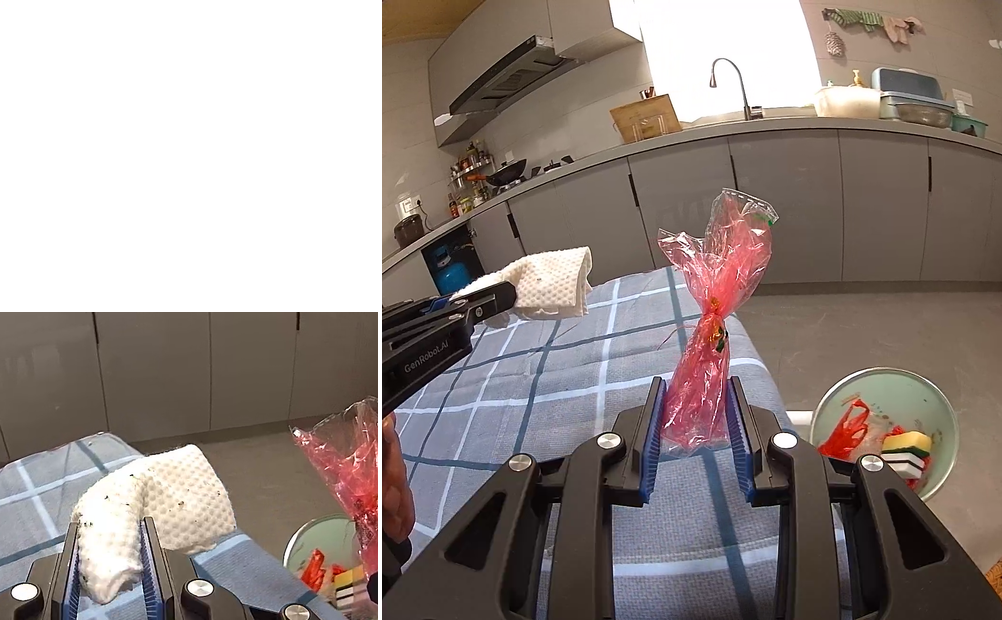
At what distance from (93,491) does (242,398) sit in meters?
1.285

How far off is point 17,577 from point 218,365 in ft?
3.642

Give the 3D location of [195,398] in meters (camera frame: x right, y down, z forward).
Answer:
(0.030, -0.266, 1.279)

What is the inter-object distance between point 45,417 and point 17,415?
4.32 inches

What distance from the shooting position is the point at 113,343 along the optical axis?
1.058 meters

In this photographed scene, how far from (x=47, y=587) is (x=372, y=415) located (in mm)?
198

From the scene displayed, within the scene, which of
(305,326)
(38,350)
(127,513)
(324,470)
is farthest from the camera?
(305,326)

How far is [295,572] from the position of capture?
0.510 metres

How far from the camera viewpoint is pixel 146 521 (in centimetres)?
11.5

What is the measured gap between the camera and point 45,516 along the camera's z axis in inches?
14.37

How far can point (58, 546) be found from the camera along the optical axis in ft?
1.072

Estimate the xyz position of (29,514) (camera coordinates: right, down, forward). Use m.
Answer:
(-0.196, 0.063, 0.364)

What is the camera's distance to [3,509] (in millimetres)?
365

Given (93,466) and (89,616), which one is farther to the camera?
(93,466)

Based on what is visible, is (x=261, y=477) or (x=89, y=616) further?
(x=261, y=477)

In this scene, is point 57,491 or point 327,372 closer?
point 57,491

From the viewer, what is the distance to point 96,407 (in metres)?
1.172

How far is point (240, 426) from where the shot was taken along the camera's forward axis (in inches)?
55.94

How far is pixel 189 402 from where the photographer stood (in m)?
1.282

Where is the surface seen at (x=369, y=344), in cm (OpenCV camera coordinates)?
(96.8, -58.0, 139.8)

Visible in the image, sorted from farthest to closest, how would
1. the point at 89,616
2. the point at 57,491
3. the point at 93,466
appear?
1. the point at 93,466
2. the point at 57,491
3. the point at 89,616

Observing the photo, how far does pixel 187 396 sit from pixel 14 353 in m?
0.675

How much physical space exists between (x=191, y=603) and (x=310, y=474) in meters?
1.309
